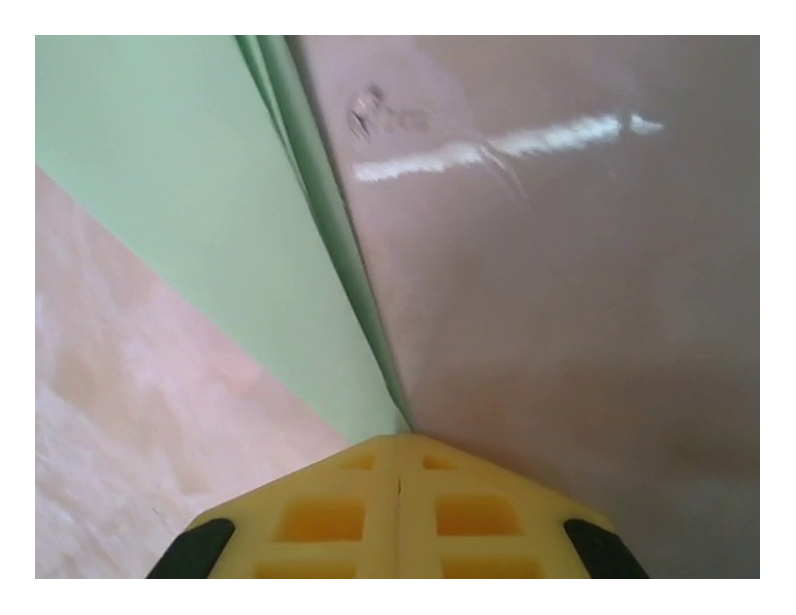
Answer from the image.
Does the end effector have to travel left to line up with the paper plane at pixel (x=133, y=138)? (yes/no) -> Yes.
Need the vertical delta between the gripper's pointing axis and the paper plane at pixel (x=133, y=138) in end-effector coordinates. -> Around 5 centimetres up, I think.
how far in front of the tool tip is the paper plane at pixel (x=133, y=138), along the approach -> Something like 4 centimetres.
